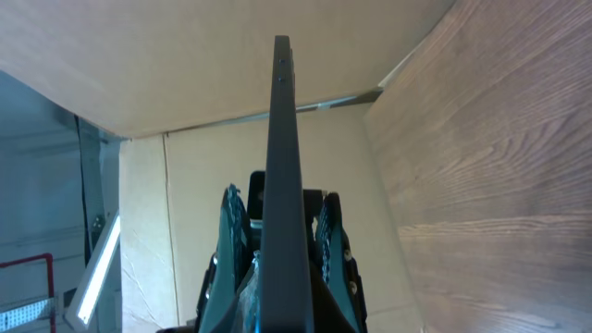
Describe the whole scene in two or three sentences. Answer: A long dark bar, with dark gripper parts behind it, rises from the bottom of the view. A wood-grain surface fills the right side, and large pale beige panels lie behind the gripper. Further back on the left is a grey-blue area with a bright strip of light and a red frame.
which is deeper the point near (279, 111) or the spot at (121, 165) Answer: spot at (121, 165)
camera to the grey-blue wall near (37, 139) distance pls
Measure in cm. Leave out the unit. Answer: 260
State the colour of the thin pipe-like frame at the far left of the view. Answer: red
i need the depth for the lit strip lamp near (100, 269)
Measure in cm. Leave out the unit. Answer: 216
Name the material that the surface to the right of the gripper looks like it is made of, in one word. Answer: wood
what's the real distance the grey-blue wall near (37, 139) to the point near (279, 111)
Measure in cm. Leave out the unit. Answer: 336
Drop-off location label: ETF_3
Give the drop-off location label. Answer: ETF_3
